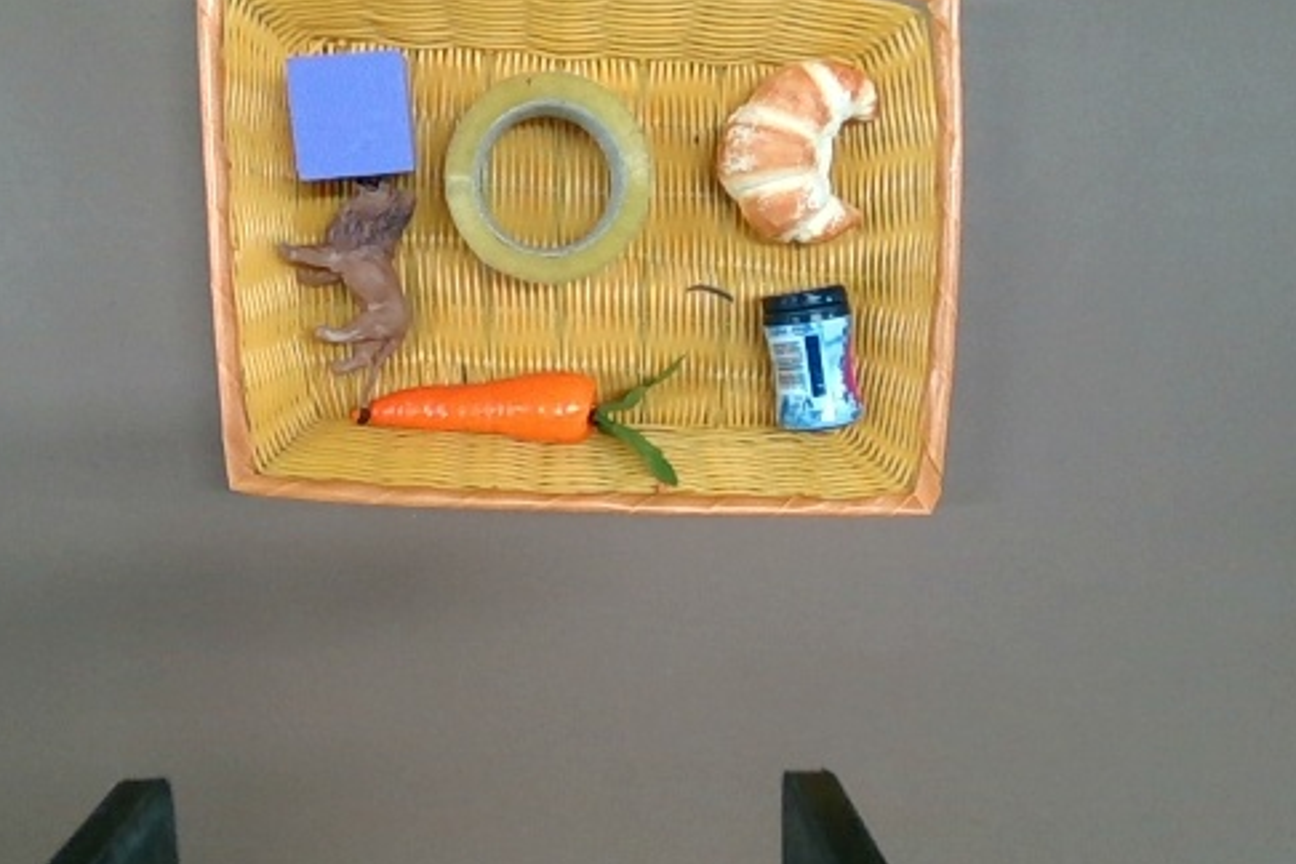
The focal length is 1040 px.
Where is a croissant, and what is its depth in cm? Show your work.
Pixel: (777, 142)
Endpoints: (781, 241), (806, 61)
Apparent size = sqrt((806 - 781)^2 + (241 - 61)^2) = 182 px
Actual size: about 9.6 cm
Depth = focal length * actual size / apparent size = 1040 * 9.6 / 182 = 54.9 cm
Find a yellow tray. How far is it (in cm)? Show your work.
Pixel: (684, 36)
Endpoints: (210, 223), (959, 245)
Apparent size = sqrt((959 - 210)^2 + (245 - 223)^2) = 749 px
Actual size: about 39.5 cm
Depth = focal length * actual size / apparent size = 1040 * 39.5 / 749 = 54.8 cm
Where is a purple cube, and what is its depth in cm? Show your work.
Pixel: (350, 118)
Endpoints: (345, 55), (355, 177)
Apparent size = sqrt((355 - 345)^2 + (177 - 55)^2) = 122 px
Actual size: about 6.1 cm
Depth = focal length * actual size / apparent size = 1040 * 6.1 / 122 = 52.0 cm
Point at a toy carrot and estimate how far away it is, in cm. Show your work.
Pixel: (534, 409)
Endpoints: (358, 415), (619, 421)
Apparent size = sqrt((619 - 358)^2 + (421 - 415)^2) = 261 px
Actual size: about 15.2 cm
Depth = focal length * actual size / apparent size = 1040 * 15.2 / 261 = 60.6 cm
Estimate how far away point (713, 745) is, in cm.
65.2
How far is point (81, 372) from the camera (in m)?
0.610
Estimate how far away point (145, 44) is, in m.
0.586
